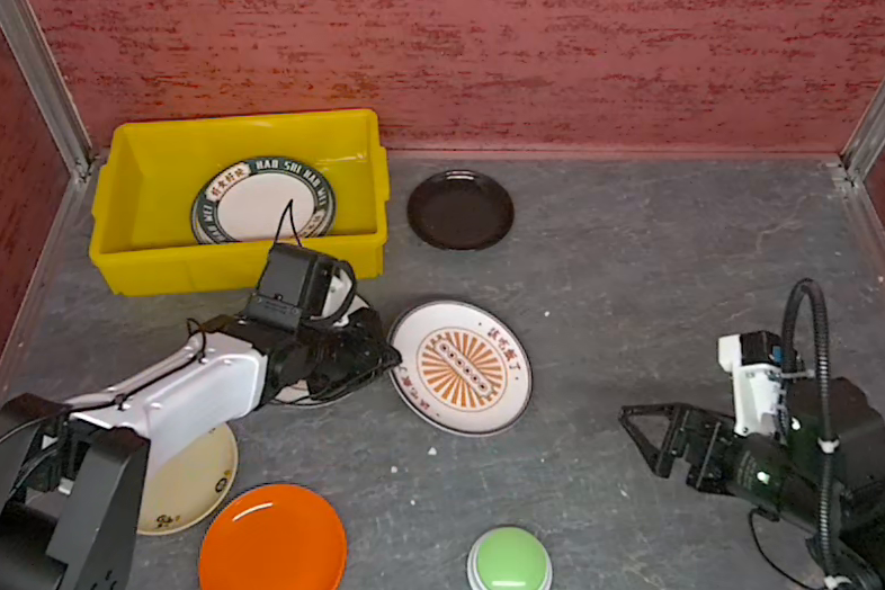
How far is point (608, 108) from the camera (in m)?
1.224
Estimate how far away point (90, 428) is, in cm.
50.1
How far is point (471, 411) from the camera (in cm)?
92.9
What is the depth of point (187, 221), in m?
1.138
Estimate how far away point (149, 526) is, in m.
0.868
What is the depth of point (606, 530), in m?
0.883
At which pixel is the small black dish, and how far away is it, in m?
(457, 207), 1.167 m
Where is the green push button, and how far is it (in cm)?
(509, 570), 83.2 cm
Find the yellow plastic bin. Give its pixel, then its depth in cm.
(145, 240), 113.0 cm
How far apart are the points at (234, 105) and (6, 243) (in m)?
0.364
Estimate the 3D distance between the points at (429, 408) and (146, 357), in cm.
37.3
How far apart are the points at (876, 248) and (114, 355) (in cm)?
108.2
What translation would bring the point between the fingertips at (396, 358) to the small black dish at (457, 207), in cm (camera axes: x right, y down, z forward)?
7.6, -17.9, 24.1
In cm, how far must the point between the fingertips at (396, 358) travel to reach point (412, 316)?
6.0
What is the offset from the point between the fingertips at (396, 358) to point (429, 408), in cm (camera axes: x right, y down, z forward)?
3.7, 5.2, -2.0
